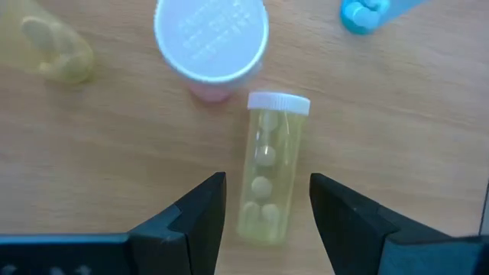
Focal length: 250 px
i need the depth for the yellow-green bottle near <269, 172>
Reply in plain English.
That's 113mm.

Estimate the yellow-green bottle near <269, 172>'s real width, not how big it looks in the image. Reply in plain English.
Approximately 25mm.

What size is the yellow-green bottle near <269, 172> along its longest edge? Reply in plain English.
71mm end to end.

Give me the depth of the shelf near <397, 114>. Reply in plain English.
It's about 133mm away.

